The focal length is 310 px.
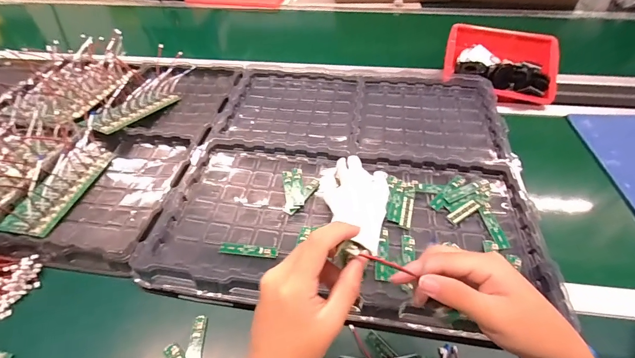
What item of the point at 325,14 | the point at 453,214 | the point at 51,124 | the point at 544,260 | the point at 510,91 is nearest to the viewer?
the point at 544,260

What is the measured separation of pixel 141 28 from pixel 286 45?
610mm

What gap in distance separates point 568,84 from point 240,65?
1344 mm

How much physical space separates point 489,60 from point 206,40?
47.74 inches

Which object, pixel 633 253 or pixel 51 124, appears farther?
pixel 51 124

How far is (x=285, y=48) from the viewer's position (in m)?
1.446

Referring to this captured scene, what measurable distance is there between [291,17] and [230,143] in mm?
973

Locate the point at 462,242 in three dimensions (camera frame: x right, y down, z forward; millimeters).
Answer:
(215, 93, 463)

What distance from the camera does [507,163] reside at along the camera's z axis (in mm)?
526

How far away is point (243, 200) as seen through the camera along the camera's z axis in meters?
0.521

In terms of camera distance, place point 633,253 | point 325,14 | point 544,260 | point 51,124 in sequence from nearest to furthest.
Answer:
point 544,260
point 633,253
point 51,124
point 325,14

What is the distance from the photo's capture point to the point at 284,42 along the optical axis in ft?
4.682

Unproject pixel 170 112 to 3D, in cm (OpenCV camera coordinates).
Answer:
(-35.3, -15.9, 75.0)

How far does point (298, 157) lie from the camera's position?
0.588 m

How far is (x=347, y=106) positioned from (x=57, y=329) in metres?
0.615

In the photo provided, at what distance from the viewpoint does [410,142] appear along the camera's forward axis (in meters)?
0.608

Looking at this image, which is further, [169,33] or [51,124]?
[169,33]

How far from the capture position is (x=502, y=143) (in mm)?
565

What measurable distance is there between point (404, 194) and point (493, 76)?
0.442 m

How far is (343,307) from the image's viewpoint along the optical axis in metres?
0.216

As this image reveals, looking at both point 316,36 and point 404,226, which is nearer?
point 404,226

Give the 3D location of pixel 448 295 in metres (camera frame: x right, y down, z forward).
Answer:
(0.096, 0.085, 0.229)

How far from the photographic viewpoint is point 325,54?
1.387m
